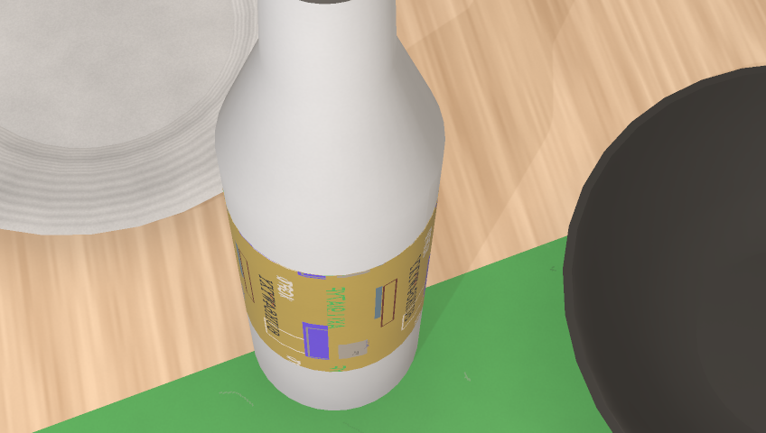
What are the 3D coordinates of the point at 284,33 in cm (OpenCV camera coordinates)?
(-2.1, -3.9, 25.9)

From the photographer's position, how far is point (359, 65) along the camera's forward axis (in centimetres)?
26.7

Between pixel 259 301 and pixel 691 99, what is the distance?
17.8 centimetres

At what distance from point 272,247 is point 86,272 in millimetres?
154

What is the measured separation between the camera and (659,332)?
1.440 feet

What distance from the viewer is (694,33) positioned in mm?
506

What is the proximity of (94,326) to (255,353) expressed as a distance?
5.9 cm

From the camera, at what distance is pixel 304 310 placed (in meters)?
0.35

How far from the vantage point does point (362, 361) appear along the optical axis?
389mm

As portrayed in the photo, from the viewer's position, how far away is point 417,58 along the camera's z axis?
19.57 inches

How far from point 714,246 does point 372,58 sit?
0.23 meters

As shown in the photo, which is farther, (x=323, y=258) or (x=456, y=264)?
(x=456, y=264)

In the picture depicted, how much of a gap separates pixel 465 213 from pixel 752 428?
0.422ft

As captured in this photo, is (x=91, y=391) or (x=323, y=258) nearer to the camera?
(x=323, y=258)

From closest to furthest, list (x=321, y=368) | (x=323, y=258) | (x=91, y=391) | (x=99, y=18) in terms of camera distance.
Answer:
(x=323, y=258)
(x=321, y=368)
(x=91, y=391)
(x=99, y=18)

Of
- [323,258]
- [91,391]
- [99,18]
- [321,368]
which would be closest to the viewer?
[323,258]

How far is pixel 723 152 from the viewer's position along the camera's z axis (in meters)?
0.46

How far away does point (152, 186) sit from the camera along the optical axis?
0.45 meters

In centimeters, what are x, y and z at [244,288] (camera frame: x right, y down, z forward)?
(-4.3, 2.2, 37.6)

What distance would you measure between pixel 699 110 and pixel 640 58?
6.2 centimetres

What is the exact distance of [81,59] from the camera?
0.49 meters

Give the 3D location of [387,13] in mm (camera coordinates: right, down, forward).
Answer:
(1, -43, 261)
